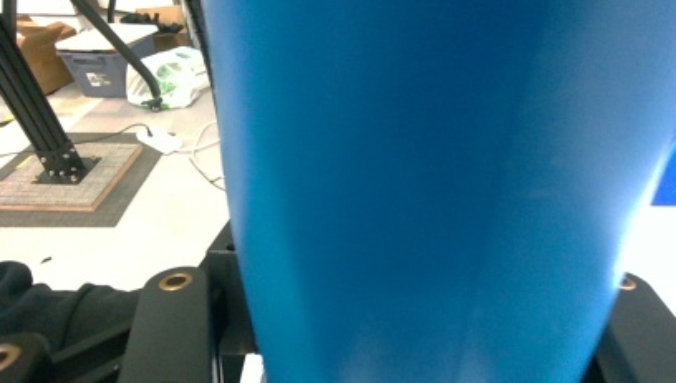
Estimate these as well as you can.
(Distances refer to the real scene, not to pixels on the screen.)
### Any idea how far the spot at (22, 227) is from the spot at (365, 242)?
1.711 m

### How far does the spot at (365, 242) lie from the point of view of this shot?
0.050 m

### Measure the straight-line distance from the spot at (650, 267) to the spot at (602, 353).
0.262 m

